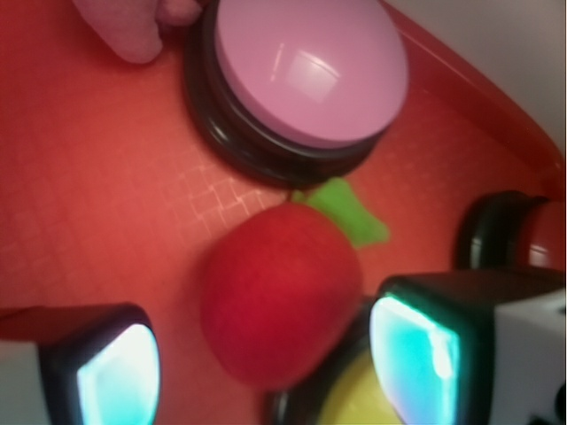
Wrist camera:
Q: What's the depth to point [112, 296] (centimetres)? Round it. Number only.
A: 10
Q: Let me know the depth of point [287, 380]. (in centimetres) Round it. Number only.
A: 7
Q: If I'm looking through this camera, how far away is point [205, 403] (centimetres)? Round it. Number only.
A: 10
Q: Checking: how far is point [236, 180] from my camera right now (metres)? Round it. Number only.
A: 0.11
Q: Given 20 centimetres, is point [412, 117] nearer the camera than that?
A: yes
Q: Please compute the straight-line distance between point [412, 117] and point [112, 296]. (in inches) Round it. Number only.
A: 6
